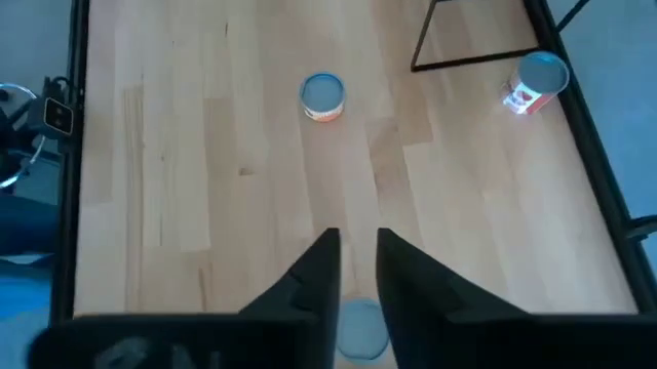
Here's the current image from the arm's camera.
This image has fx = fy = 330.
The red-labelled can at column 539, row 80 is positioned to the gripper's right.
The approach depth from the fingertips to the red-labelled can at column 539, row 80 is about 0.354m.
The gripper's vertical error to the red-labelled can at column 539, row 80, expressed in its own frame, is 0.029m up.
